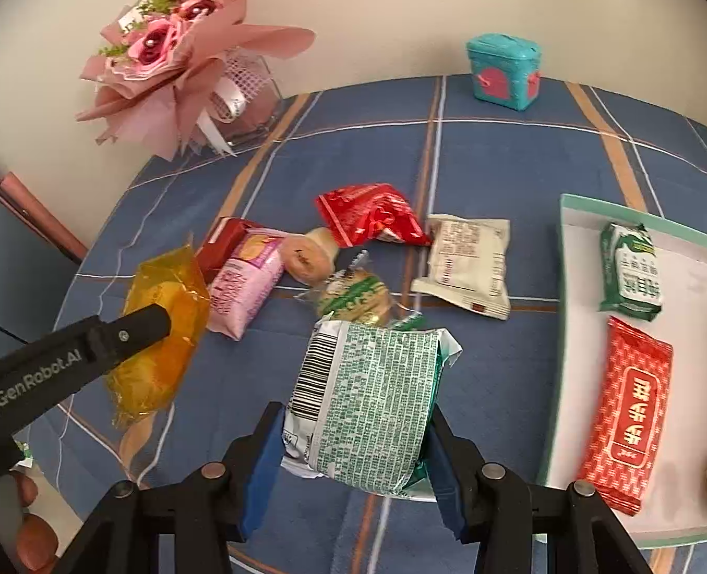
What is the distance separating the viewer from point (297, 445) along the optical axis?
0.336ft

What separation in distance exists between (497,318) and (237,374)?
0.647 feet

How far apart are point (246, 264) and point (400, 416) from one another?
0.186 metres

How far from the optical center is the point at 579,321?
177 millimetres

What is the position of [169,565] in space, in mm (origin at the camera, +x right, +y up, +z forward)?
(-154, -225, 154)

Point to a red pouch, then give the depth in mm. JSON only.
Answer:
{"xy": [370, 213], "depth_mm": 225}

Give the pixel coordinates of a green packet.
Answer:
(631, 270)

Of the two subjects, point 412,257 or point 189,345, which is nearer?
point 189,345

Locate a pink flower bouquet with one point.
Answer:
(171, 57)

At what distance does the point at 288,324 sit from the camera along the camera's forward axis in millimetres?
245

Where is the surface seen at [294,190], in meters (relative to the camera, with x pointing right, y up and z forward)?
(-0.063, 0.105, 0.331)

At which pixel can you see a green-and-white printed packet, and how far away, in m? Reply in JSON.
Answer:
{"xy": [370, 401], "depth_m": 0.104}

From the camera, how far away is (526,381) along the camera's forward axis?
172mm

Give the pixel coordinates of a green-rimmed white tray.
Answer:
(560,291)

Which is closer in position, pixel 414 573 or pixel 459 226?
pixel 414 573

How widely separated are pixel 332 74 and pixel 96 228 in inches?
45.10

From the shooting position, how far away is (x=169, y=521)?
5.4cm

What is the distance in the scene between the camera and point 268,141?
0.423 metres

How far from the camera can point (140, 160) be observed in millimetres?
669

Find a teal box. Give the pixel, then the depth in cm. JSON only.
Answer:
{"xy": [503, 70], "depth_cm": 28.0}

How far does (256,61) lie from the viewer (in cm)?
33.5

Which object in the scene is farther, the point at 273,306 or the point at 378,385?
the point at 273,306

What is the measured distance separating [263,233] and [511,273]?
20.4 centimetres
